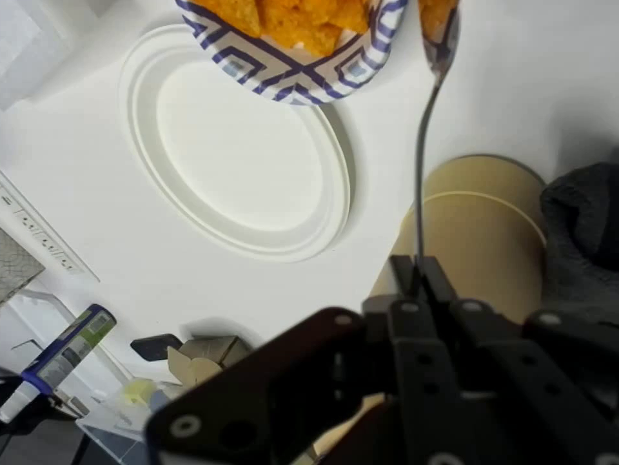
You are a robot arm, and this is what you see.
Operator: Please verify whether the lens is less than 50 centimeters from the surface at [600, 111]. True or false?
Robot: true
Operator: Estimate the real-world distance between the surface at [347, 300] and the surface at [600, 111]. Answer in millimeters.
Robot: 279 millimeters
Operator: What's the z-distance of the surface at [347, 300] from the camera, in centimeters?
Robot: 47.0 centimeters
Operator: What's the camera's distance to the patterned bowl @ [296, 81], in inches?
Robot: 12.1 inches
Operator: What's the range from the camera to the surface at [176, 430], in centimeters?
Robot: 8.4 centimeters
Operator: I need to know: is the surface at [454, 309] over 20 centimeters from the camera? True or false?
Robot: false
